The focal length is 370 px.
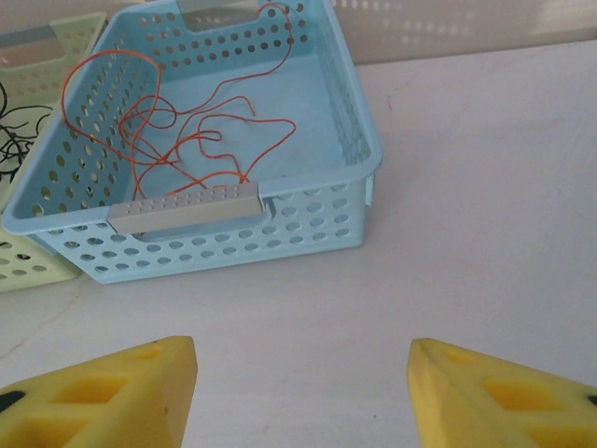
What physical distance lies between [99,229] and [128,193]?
11.9 centimetres

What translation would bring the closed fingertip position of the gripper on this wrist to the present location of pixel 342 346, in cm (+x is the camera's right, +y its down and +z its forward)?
(2.5, 3.7, 11.6)

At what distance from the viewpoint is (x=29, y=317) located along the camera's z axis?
254 mm

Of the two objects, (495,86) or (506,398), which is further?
(495,86)

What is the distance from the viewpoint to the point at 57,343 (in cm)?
23.8

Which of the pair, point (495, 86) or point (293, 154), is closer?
point (293, 154)

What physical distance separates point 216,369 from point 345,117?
7.38 inches

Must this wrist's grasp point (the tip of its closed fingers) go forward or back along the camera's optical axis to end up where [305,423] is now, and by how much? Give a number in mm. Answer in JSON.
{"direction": "forward", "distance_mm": 95}

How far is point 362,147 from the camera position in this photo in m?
0.212

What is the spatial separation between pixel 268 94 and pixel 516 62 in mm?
247

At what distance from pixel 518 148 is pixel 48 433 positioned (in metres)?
0.326

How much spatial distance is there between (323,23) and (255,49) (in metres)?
0.103

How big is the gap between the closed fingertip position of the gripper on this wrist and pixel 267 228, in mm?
124

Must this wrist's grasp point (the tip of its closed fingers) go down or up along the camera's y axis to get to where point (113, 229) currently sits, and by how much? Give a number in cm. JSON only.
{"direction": "up", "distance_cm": 3.1}

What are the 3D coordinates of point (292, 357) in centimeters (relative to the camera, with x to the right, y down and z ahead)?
(-0.2, 7.7, 21.1)

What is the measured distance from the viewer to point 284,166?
30.5cm

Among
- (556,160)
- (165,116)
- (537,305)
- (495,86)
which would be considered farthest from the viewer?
(165,116)

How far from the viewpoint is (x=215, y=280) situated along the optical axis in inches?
9.86

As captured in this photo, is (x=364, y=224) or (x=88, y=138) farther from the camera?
(x=88, y=138)

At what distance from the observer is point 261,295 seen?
9.40 inches

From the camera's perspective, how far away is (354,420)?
186 mm

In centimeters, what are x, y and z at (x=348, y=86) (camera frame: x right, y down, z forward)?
(3.4, -9.0, 24.0)

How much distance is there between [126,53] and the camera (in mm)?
355

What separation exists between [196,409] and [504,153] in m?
0.281

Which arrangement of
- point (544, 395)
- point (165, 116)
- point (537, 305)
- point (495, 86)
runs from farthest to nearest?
1. point (165, 116)
2. point (495, 86)
3. point (537, 305)
4. point (544, 395)

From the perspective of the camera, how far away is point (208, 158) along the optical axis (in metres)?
0.326

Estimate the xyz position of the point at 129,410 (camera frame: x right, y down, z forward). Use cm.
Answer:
(-2.8, 3.1, 6.1)
